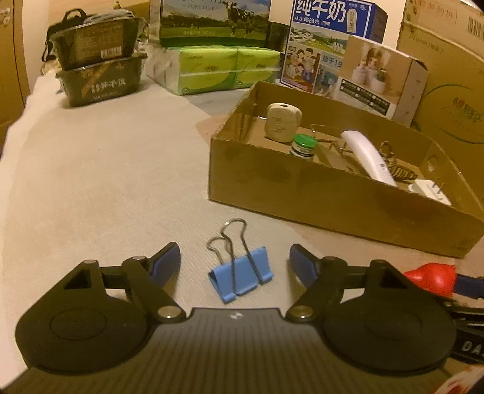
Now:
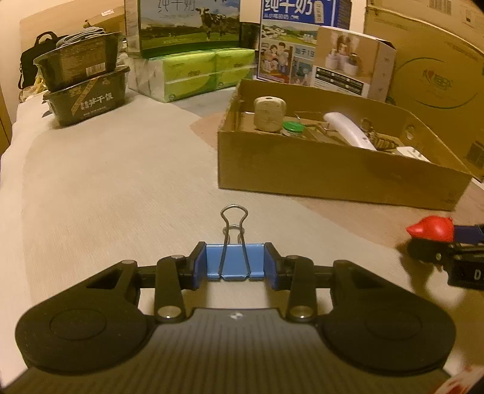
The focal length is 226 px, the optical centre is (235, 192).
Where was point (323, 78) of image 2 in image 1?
[348, 91]
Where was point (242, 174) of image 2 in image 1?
[234, 188]
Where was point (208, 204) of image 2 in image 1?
[192, 216]
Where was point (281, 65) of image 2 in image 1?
[306, 71]
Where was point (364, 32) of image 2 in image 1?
[397, 48]
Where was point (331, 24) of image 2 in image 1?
[363, 35]
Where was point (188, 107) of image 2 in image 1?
[200, 103]
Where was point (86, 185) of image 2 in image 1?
[76, 173]
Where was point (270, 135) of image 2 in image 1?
[269, 150]
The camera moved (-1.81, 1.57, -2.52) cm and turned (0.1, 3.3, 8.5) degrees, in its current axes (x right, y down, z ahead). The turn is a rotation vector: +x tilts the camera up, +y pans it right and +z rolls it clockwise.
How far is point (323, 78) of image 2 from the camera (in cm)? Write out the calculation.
Match in image 1: (348, 91)
Lens distortion: too large to triangulate
Depth ~ 38.2 cm
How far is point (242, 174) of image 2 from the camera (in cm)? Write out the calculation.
Match in image 1: (234, 188)
Lens distortion: small
Corrected for the turn = (234, 188) rotated by (-0.1, -3.3, -8.5) degrees = (220, 190)
Disparity in x = 220 - 242 = -22 px
Pixels from centre = 220 - 235 = -15 px
Depth = (focal length * move right - pixels from centre * move ahead) / disparity = (226 * (-1.81) - (-15) * (-2.52)) / (-22) = (-409.06 - 37.8) / (-22) = -446.86 / (-22) = 20.3 cm
